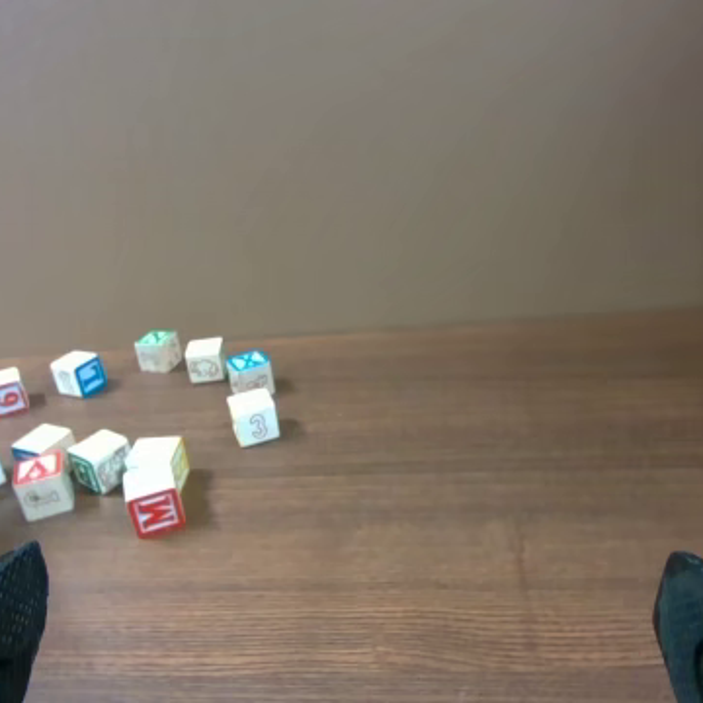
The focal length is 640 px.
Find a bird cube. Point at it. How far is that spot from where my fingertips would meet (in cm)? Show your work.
Where the fingertips would meet: at (349, 582), depth ≈ 9.5 cm
Bird cube: at (254, 420), depth ≈ 46.0 cm
Ahead = object depth - fingertip depth = 46.0 - 9.5 = 36.5 cm
Right of the fingertips ≈ -7.0 cm
Down from the fingertips ≈ 1.6 cm
Distance = sqrt(ahead^2 + right^2 + down^2) = sqrt(36.5^2 + (-7.0)^2 + 1.6^2) = 37.2 cm
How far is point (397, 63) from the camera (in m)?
0.528
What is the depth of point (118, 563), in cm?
36.7
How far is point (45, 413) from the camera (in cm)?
54.5
